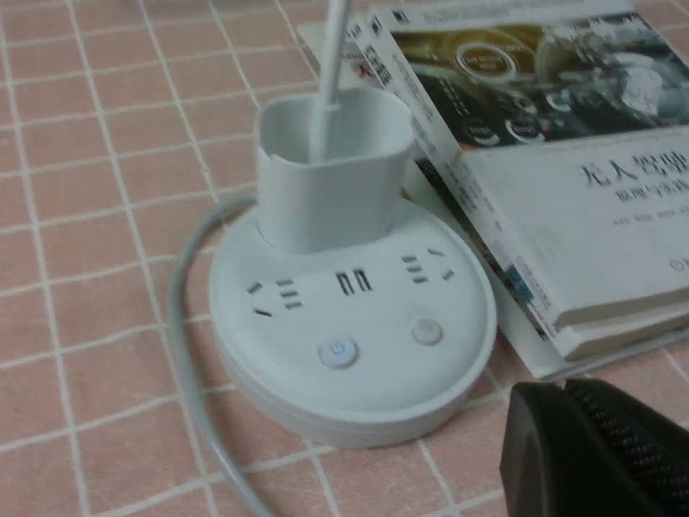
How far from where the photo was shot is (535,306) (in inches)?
12.61

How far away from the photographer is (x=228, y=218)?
35.8 cm

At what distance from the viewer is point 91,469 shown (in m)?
0.268

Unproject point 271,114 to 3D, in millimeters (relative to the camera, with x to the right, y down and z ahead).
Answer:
(-32, -63, 282)

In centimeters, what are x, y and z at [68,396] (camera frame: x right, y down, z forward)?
(-12.4, 6.2, 28.6)

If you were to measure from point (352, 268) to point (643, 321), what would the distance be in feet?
0.450

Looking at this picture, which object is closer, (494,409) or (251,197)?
(494,409)

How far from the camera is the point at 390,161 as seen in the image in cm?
27.9

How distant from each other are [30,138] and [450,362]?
0.903 ft

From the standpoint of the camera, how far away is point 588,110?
15.45 inches

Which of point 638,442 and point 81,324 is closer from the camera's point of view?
point 638,442

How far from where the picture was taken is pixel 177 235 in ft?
1.138

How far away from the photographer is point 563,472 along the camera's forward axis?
9.1 cm

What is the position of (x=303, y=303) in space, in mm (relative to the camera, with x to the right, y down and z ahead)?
(-19, 20, 293)

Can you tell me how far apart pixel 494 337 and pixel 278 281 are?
102 mm

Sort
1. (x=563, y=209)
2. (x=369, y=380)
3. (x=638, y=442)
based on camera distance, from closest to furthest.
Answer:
(x=638, y=442), (x=369, y=380), (x=563, y=209)

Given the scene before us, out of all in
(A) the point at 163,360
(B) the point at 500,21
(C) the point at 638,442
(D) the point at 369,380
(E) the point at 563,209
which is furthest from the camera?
(B) the point at 500,21

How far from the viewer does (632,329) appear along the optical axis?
307 mm

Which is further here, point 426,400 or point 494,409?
point 494,409

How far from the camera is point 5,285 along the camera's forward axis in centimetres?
31.6

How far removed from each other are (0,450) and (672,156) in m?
0.371

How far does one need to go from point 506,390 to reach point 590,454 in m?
0.224

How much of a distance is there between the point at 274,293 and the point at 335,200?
51 millimetres
